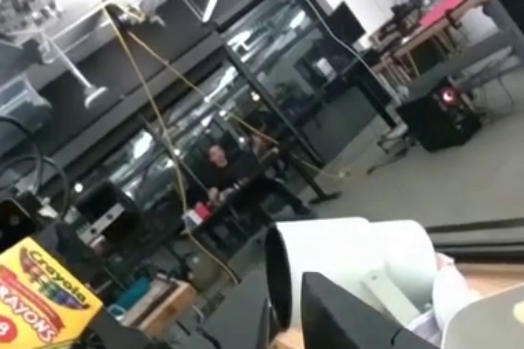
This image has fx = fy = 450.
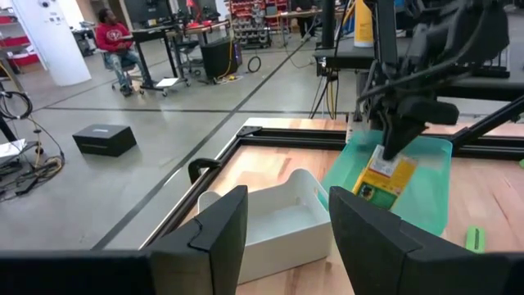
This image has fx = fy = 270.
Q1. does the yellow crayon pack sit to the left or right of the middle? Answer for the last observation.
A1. right

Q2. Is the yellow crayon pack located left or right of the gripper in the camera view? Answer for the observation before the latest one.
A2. left

